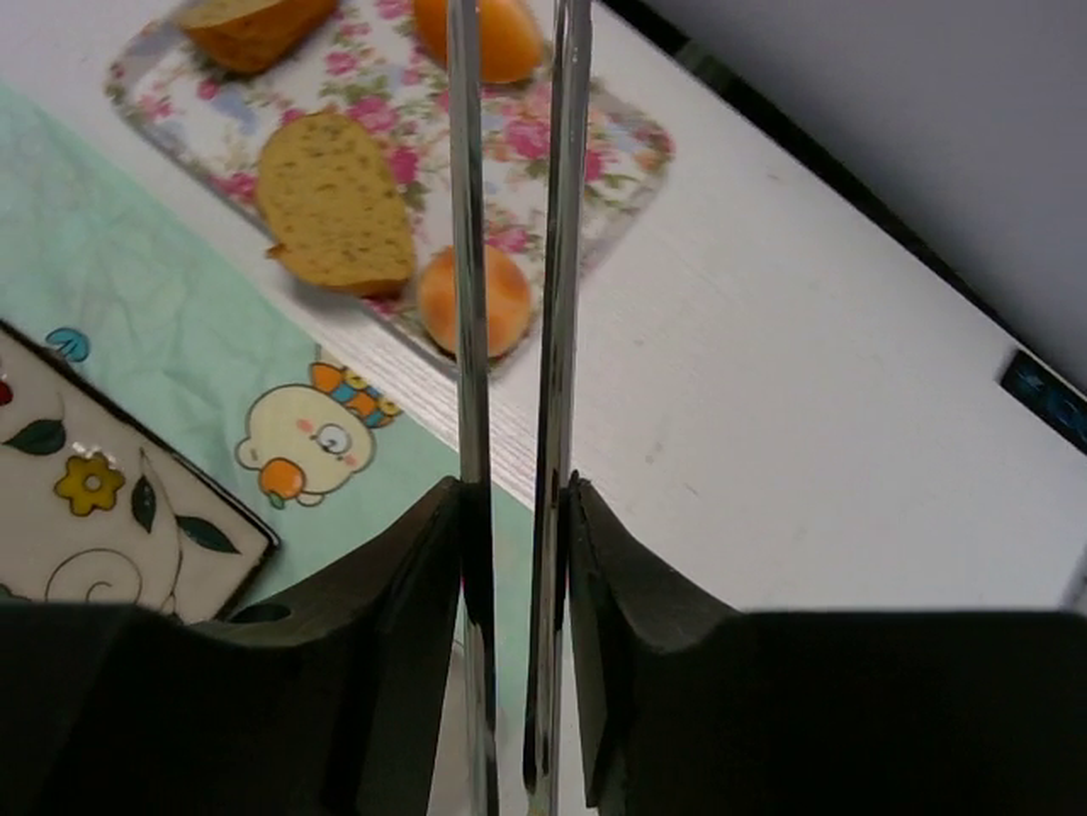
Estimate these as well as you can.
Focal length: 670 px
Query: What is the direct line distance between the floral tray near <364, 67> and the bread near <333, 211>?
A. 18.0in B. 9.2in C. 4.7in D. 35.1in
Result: C
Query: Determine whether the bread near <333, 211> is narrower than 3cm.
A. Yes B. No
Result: B
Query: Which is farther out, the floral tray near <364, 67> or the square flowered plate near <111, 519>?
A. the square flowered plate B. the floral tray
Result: B
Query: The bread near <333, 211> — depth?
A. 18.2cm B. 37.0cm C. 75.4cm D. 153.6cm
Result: B
